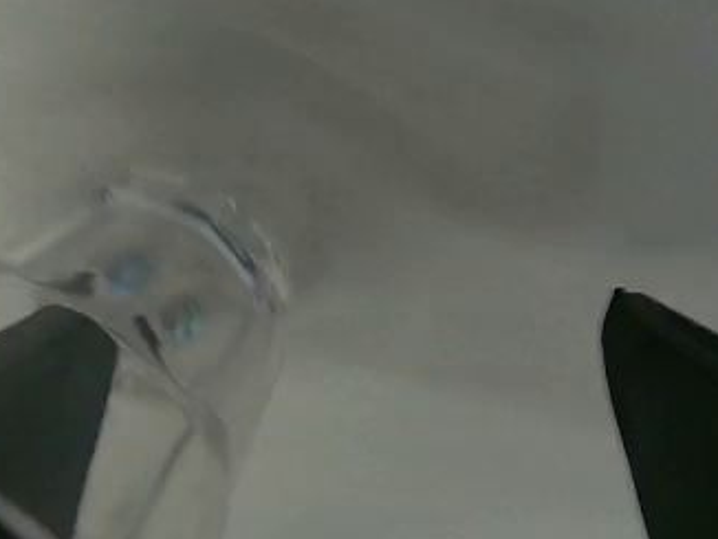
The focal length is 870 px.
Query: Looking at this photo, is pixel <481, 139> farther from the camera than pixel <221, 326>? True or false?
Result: false
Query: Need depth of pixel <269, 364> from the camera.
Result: That's 19.3 cm.
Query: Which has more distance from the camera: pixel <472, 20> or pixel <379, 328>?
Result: It's pixel <379, 328>.
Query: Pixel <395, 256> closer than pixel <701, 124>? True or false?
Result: false
